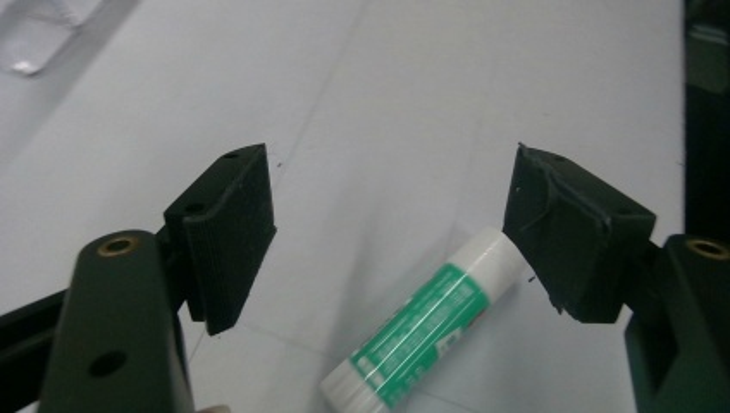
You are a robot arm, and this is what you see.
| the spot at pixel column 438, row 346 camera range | 14 cm |
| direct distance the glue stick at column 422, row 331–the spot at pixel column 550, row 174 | 8 cm |
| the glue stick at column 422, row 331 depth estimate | 14 cm |
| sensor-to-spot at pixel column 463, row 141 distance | 20 cm |
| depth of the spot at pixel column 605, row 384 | 15 cm |
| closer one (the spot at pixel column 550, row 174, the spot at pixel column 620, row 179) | the spot at pixel column 550, row 174 |
